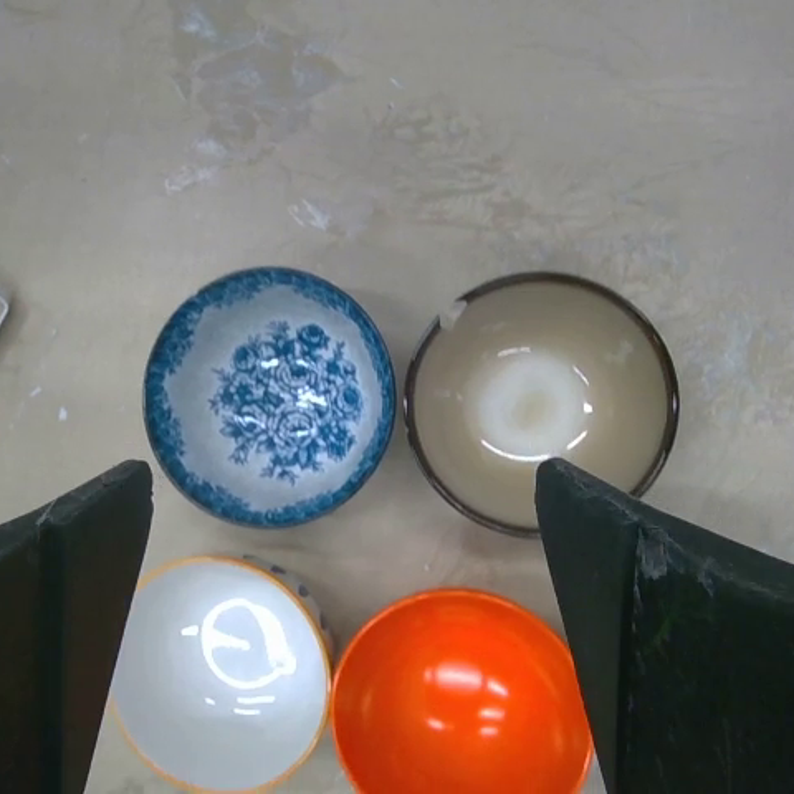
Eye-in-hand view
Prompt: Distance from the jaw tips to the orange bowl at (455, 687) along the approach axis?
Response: 8 millimeters.

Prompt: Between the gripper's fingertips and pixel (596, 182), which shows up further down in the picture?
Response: The gripper's fingertips.

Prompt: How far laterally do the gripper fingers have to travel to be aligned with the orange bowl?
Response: 54 millimeters to the right.

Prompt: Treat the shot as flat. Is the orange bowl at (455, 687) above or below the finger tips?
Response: Below.

